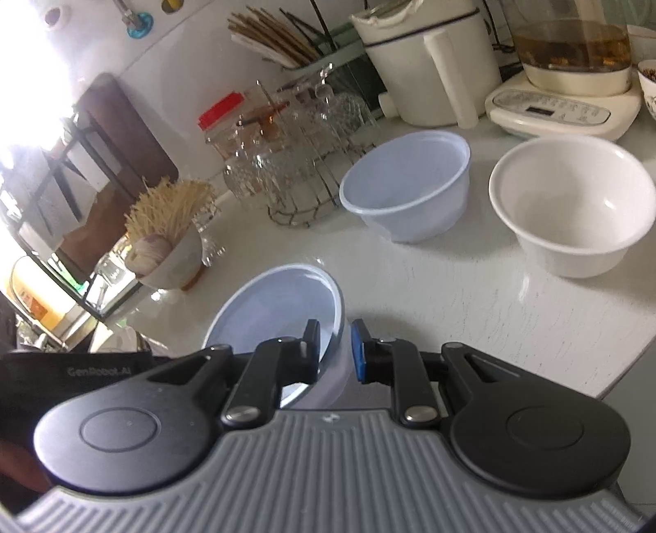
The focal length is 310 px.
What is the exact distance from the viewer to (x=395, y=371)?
77mm

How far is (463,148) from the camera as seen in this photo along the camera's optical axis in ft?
0.728

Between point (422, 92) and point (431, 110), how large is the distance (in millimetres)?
27

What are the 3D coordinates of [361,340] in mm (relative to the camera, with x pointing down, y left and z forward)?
(31, -10, 107)

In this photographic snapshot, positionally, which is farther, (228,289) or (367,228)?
(228,289)

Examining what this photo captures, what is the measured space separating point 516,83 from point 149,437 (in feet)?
1.383

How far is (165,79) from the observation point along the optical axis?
440 mm

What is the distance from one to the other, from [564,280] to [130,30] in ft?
2.340

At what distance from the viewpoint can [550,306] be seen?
0.479ft

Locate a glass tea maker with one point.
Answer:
[570, 74]

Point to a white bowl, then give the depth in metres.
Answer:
(574, 204), 0.170 metres

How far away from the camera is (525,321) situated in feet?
0.493

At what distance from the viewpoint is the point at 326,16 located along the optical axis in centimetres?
43.2

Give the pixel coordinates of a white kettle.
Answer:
(431,61)

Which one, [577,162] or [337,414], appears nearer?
[337,414]

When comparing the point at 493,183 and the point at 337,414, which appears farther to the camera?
the point at 493,183

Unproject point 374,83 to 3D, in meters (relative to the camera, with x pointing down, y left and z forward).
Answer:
(-0.275, -0.066, 0.433)

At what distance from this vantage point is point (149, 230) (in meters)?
0.377

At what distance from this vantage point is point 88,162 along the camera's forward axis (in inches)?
14.31

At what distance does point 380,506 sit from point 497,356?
0.144 metres
